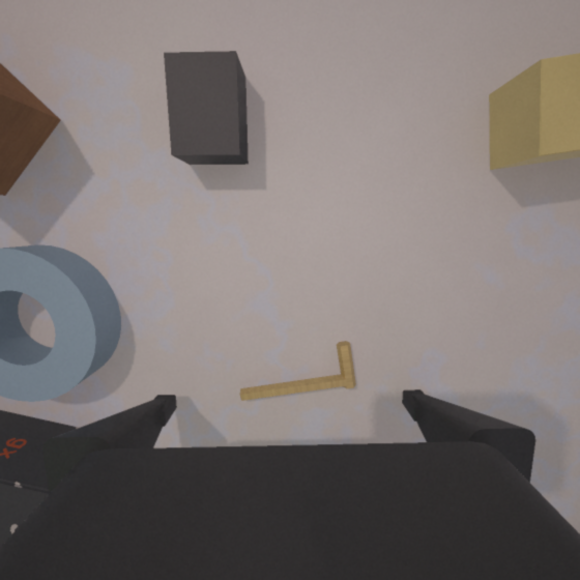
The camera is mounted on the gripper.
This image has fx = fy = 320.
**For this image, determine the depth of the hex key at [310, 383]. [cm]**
That's 14.6 cm.

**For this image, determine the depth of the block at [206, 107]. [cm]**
That's 11.1 cm.

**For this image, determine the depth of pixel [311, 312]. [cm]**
That's 14.5 cm.

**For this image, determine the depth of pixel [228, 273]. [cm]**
That's 14.2 cm.

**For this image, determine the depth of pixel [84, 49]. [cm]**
That's 12.6 cm.

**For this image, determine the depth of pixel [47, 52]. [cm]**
That's 12.6 cm.

